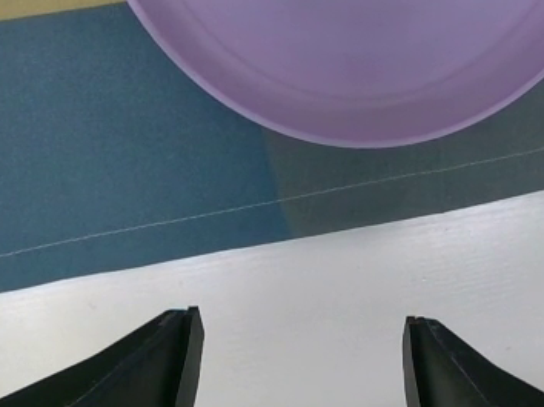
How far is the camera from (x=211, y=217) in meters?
0.270

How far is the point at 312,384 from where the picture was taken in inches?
12.53

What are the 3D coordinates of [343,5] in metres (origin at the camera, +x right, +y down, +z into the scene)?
(0.028, -0.077, 0.242)

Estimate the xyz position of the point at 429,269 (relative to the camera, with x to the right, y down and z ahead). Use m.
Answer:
(0.080, 0.033, 0.299)

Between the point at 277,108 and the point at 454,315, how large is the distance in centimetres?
15.5

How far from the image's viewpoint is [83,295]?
28.0 cm

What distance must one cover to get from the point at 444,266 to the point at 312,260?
2.72 inches

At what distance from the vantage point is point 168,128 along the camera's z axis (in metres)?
0.252

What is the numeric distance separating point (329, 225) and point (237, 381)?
10.0 cm

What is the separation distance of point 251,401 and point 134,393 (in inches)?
8.75

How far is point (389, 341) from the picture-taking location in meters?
0.313

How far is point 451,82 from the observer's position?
9.81 inches

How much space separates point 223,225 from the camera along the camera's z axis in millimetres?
272

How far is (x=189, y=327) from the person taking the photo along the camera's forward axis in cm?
15.0

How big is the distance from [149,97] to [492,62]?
0.455ft

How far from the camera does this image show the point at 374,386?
0.324 meters

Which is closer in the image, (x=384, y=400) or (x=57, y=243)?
(x=57, y=243)

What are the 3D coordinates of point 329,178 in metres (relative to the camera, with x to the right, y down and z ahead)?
(0.026, -0.011, 0.270)

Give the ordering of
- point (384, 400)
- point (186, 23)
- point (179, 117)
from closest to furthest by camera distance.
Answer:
point (186, 23), point (179, 117), point (384, 400)

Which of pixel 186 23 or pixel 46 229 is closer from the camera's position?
pixel 186 23

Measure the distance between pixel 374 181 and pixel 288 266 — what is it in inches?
2.26

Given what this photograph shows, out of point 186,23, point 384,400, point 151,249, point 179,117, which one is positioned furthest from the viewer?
point 384,400

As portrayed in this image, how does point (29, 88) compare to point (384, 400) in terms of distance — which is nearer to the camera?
point (29, 88)
